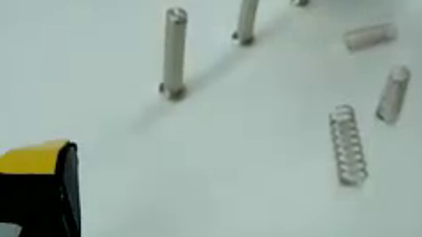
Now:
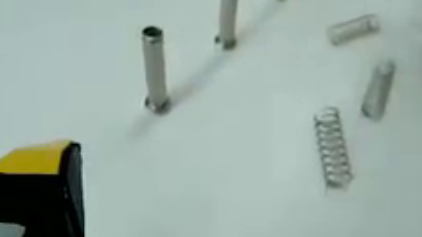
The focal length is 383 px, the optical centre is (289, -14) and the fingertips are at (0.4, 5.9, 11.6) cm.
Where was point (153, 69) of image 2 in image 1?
[173, 52]
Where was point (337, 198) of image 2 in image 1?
[350, 196]
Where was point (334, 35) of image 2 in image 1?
[350, 40]
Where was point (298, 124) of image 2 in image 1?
[314, 124]
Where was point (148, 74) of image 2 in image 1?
[166, 58]
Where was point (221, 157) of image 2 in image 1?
[235, 148]
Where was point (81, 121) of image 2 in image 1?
[92, 103]
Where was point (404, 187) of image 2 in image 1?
[416, 189]
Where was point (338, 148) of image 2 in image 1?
[353, 146]
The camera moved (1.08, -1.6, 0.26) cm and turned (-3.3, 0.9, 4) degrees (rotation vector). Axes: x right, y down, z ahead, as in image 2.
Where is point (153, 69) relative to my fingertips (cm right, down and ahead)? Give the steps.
In image 1: (173, 52)
Lens distortion: significant, but it mostly cancels in the depth
With the camera's turn undone = (173, 52) rotated by (3.3, -0.9, -4) degrees = (172, 38)
Shift in y = 38 - 69 = -31 px
Pixels from centre = 38 - (-14) = 52 px
Depth = (focal length * move down - pixels from centre * move ahead) / shift = (383 * (-1.6) - 52 * 0.26) / (-31) = (-612.8 - 13.52) / (-31) = -626.32 / (-31) = 20.2 cm
Right of the camera: about -7.6 cm
Down from the camera: about 4.7 cm
Offset = (right, down, depth) - fingertips = (-7.6, 4.7, 20.2) - (0.4, 5.9, 11.6) = (-8.0, -1.2, 8.6) cm
Between the fingers? no
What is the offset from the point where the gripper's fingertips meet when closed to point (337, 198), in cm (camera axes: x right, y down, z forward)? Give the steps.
In image 1: (350, 196)
Lens distortion: significant, but it mostly cancels in the depth
With the camera's turn undone = (350, 196) rotated by (3.3, -0.9, -4) degrees = (355, 163)
Shift in y = 163 - 198 = -35 px
Pixels from centre = 163 - (-14) = 177 px
Depth = (focal length * move down - pixels from centre * move ahead) / shift = (383 * (-1.6) - 177 * 0.26) / (-35) = (-612.8 - 46.02) / (-35) = -658.82 / (-35) = 18.8 cm
Right of the camera: about 2.7 cm
Down from the camera: about 11.8 cm
Offset = (right, down, depth) - fingertips = (2.7, 11.8, 18.8) - (0.4, 5.9, 11.6) = (2.3, 5.9, 7.2) cm
Between the fingers? no
